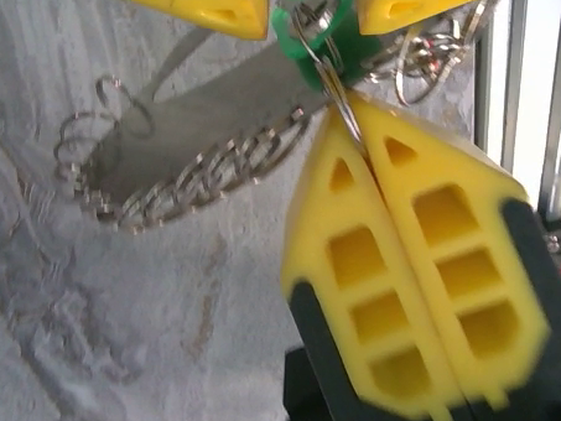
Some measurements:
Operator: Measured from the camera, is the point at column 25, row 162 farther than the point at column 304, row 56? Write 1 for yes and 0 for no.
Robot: 1
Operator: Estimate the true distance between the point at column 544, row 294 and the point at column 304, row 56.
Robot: 69 mm
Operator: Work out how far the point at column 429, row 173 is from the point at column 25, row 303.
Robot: 315 mm
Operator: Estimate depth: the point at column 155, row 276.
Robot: 326 mm
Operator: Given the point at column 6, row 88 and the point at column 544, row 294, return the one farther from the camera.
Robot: The point at column 6, row 88
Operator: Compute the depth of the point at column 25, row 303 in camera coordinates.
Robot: 329 mm
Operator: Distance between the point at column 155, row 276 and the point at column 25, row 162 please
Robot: 105 mm
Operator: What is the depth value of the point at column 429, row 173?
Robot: 90 mm
